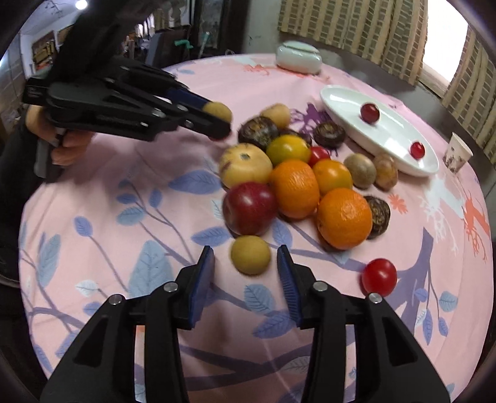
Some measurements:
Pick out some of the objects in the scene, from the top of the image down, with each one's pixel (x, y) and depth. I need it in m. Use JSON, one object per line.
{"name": "white lidded container", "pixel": [297, 56], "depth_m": 0.395}
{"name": "pale yellow round fruit", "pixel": [219, 110], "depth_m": 0.151}
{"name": "red cherry tomato", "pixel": [369, 112], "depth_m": 0.257}
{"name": "pale yellow round fruit", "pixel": [279, 113], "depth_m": 0.202}
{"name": "brown round nut", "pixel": [259, 131], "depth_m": 0.187}
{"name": "white oval plate", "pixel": [392, 135], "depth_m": 0.268}
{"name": "red cherry tomato", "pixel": [318, 153], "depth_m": 0.178}
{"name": "pale yellow round fruit", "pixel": [242, 163], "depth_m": 0.149}
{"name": "pale yellow round fruit", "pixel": [362, 170], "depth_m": 0.170}
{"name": "orange fruit", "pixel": [330, 174], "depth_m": 0.150}
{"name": "orange fruit", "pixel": [294, 184], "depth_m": 0.133}
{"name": "brown round nut", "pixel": [380, 209], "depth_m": 0.142}
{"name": "orange fruit", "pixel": [344, 217], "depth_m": 0.117}
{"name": "pale yellow round fruit", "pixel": [250, 255], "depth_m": 0.113}
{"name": "red cherry tomato", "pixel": [379, 276], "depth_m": 0.105}

